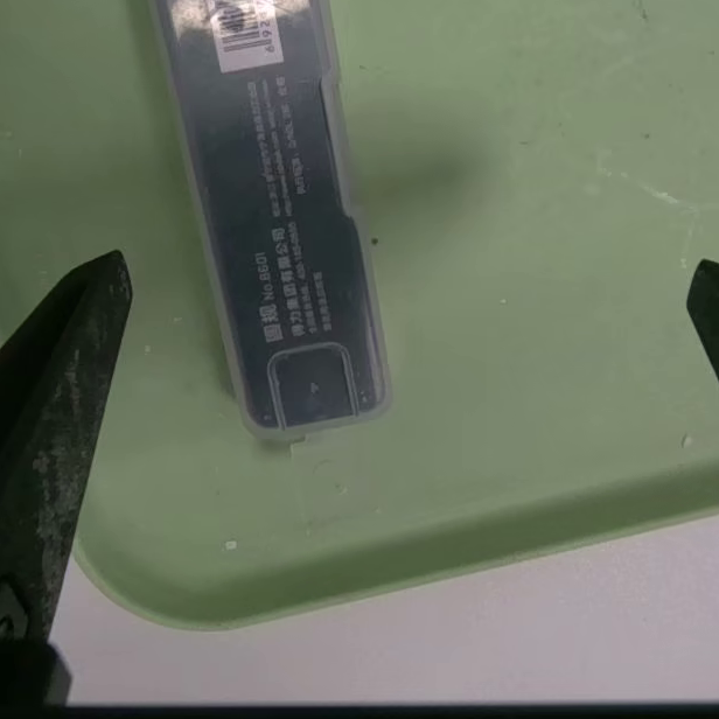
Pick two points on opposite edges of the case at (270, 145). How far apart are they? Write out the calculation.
Actual size ≈ 3.2 cm
Edge pixels: (188, 161), (341, 133)
Size in pixels = √((341 - 188)² + (161 - 133)²) = 156 px
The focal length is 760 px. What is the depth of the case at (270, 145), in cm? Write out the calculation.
Depth = focal length · actual size / size in pixels = 760 · 3.2 / 156 = 15.6 cm
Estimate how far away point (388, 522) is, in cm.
19.9
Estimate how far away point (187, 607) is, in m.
0.198
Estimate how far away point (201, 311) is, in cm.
18.0
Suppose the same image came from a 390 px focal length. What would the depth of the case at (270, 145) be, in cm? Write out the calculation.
Depth = focal length · actual size / size in pixels = 390 · 3.2 / 156 = 8.0 cm
